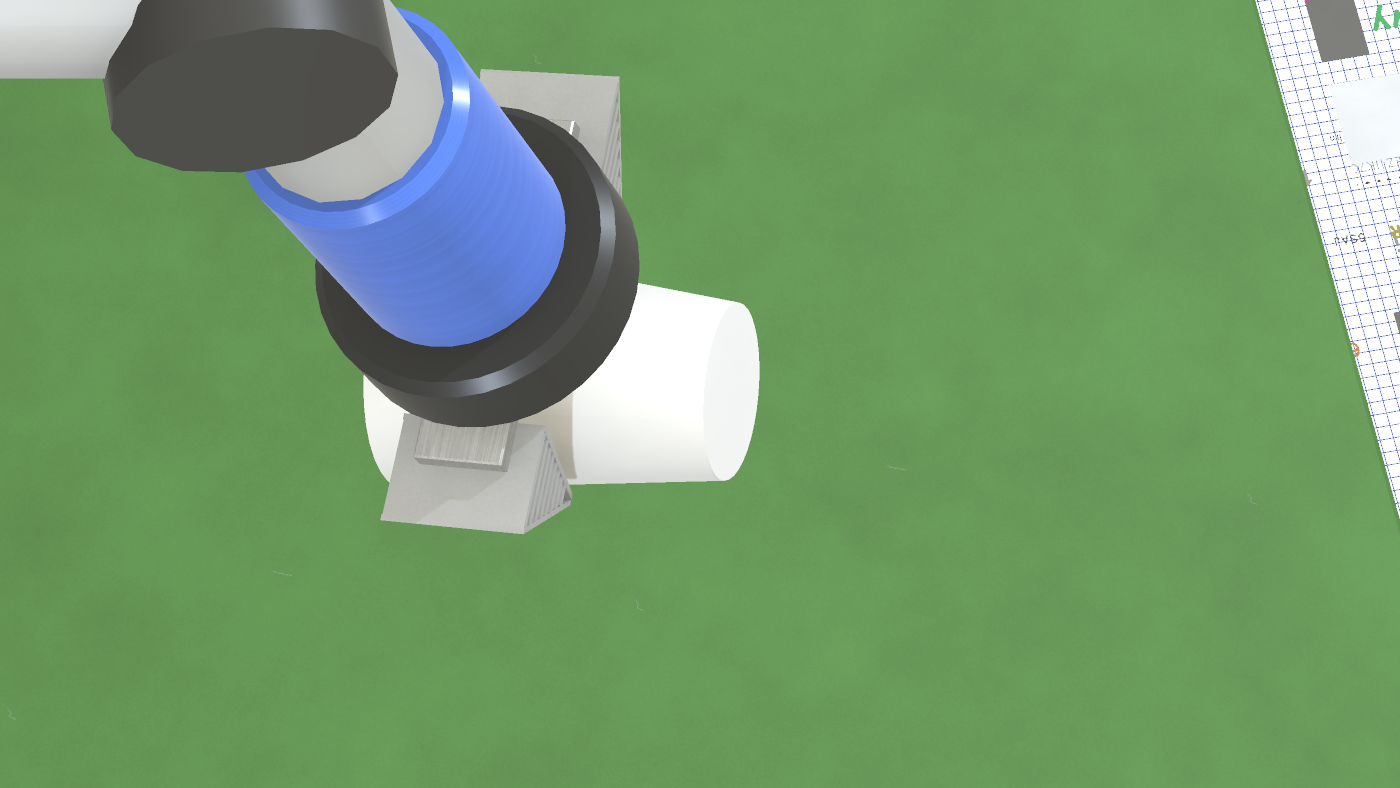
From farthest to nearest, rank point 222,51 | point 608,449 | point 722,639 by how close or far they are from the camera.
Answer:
point 722,639, point 608,449, point 222,51

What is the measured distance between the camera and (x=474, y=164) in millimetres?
826

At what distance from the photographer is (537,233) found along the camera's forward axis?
2.843 ft

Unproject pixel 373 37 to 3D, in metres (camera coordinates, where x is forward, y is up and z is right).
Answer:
(0.739, 0.073, -0.067)

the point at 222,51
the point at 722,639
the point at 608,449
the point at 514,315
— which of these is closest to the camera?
the point at 222,51

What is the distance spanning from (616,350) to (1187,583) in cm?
35.8

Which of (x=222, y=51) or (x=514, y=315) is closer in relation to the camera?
(x=222, y=51)

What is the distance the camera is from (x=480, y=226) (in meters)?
0.84

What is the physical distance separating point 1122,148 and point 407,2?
268 millimetres

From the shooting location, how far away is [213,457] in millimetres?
1260

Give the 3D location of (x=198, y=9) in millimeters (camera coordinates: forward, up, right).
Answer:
(724, 77, -101)

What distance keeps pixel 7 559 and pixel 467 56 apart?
249 mm

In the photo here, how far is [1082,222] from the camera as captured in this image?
129.5 centimetres

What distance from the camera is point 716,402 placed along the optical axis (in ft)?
3.12

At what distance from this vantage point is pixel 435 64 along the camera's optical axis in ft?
2.69

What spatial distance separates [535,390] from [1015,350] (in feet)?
1.36

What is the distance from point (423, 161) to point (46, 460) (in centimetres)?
48.1

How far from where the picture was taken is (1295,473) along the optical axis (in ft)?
4.12

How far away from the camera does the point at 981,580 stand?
1241 millimetres

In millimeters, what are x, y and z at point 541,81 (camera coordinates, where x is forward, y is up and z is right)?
(943, 82, -41)

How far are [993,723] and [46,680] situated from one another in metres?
0.32

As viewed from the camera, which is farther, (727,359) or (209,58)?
(727,359)
